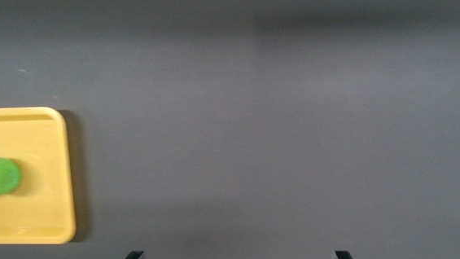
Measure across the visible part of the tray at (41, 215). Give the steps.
Physical size ≈ 26.6 cm
Edge pixels: (34, 107), (34, 243)
Size in pixels = 243 − 107 = 136 px
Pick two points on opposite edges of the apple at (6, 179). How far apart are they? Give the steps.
Physical size ≈ 6.9 cm
Edge pixels: (6, 158), (6, 194)
Size in pixels = 194 − 158 = 36 px
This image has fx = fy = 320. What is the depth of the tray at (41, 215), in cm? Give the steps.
Distance = focal length × physical size / size in pixels = 320 × 26.6 / 136 = 62.6 cm
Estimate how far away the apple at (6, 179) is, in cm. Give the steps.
Distance = focal length × physical size / size in pixels = 320 × 6.9 / 36 = 61.3 cm
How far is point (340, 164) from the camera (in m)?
0.578
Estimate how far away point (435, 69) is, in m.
0.549
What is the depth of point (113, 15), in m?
0.582
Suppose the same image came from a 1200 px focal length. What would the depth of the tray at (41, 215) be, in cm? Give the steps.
Distance = focal length × physical size / size in pixels = 1200 × 26.6 / 136 = 234.7 cm
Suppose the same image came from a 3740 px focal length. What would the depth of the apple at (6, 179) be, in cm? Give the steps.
Distance = focal length × physical size / size in pixels = 3740 × 6.9 / 36 = 716.8 cm
